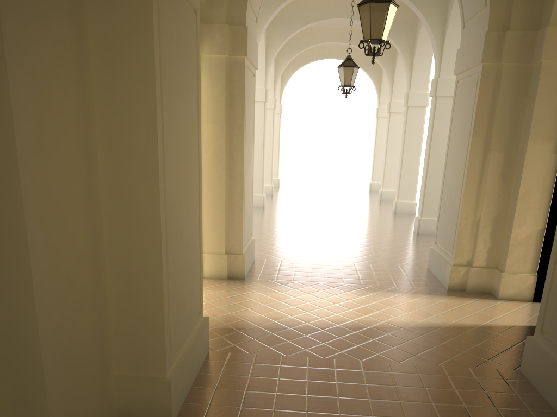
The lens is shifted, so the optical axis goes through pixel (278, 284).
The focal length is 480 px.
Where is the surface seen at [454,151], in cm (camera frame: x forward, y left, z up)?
(836, -309, 234)

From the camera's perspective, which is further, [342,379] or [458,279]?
[458,279]

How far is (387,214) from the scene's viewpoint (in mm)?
16439

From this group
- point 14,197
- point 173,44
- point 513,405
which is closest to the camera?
point 14,197

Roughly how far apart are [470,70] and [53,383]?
25.4 ft

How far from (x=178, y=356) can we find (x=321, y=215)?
11.9 m

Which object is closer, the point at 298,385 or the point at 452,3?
the point at 298,385

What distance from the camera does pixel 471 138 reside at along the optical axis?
7.51 meters

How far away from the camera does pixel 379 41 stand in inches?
226

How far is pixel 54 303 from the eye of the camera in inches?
118

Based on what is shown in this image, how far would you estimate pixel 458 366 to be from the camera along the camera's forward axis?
5355 mm

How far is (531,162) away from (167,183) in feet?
19.3

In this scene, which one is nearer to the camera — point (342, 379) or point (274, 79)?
point (342, 379)

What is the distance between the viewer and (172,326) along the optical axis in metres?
4.10

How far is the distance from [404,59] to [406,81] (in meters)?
3.79

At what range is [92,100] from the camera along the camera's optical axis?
11.1 ft

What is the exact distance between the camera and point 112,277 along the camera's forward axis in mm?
3774

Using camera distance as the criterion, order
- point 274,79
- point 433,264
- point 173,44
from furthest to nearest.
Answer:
point 274,79 → point 433,264 → point 173,44

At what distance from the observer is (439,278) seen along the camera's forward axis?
871cm

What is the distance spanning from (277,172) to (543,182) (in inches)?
706

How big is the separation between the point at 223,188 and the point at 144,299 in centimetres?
442

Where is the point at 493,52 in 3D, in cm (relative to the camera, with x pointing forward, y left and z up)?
(709, -320, 346)

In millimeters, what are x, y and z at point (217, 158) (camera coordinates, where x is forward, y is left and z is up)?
(7756, 996, 2057)
